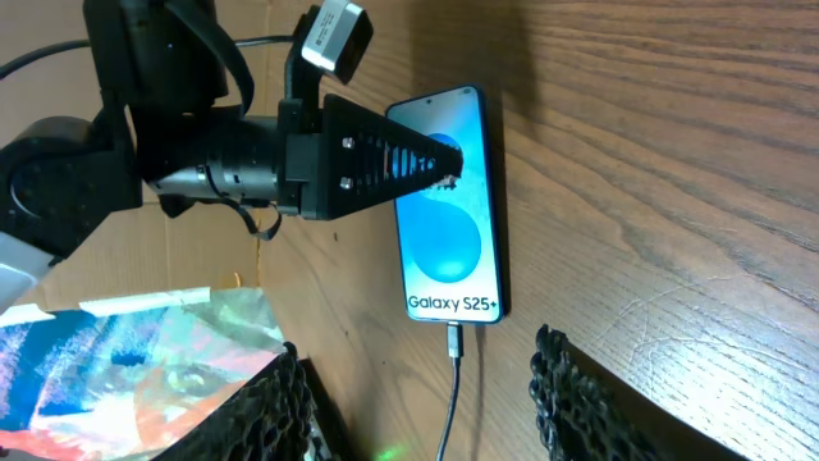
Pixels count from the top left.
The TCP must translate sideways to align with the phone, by 28 millimetres to the right.
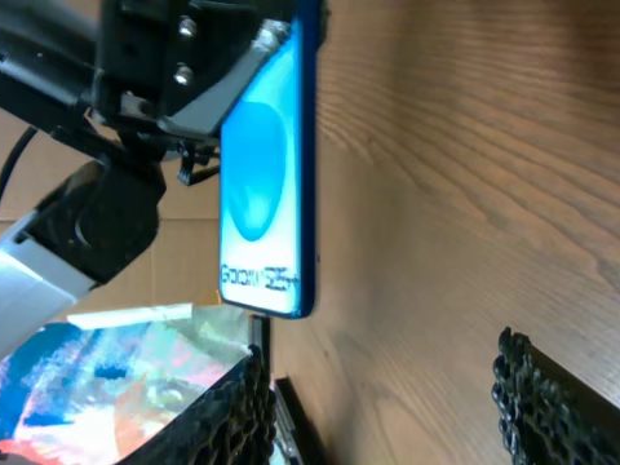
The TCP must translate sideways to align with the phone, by 38 millimetres to the left.
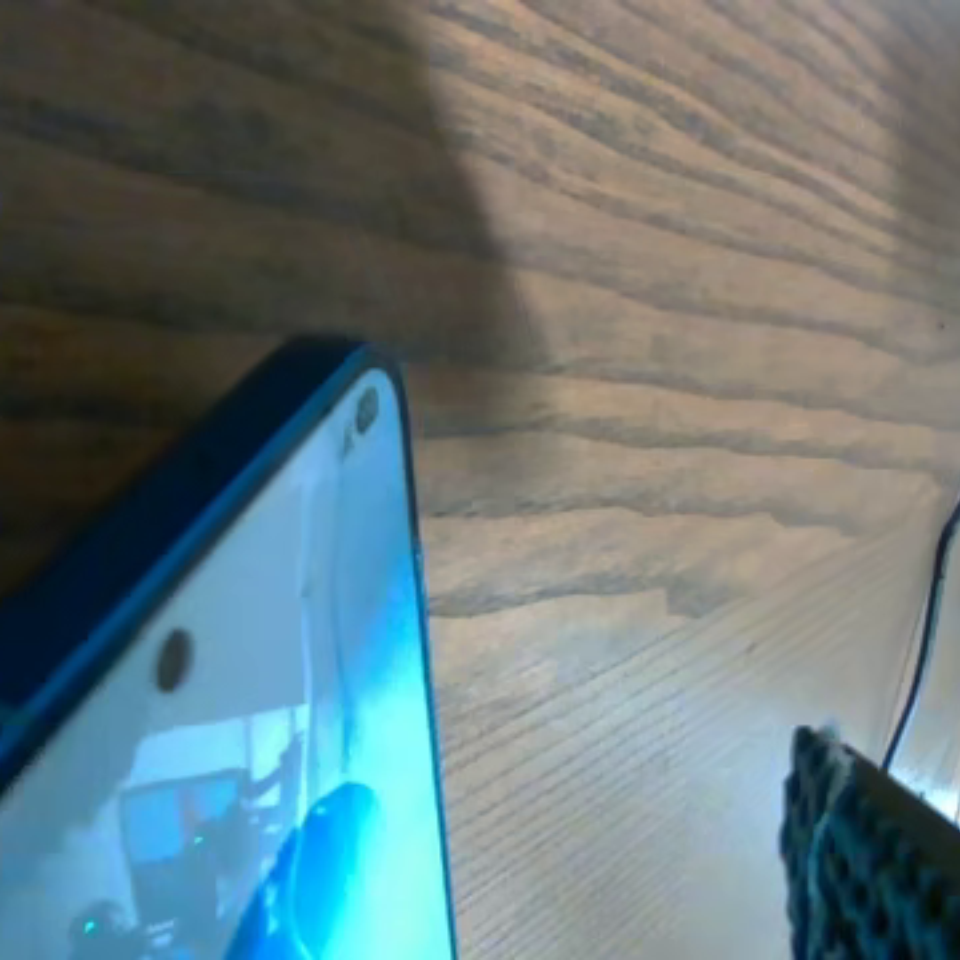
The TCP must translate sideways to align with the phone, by 27 millimetres to the left.
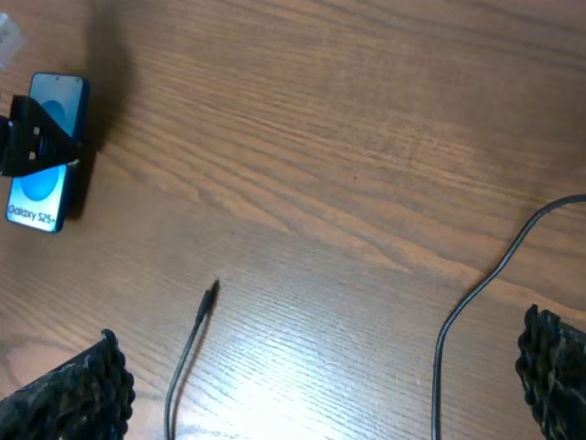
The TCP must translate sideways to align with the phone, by 274 millimetres to the left.
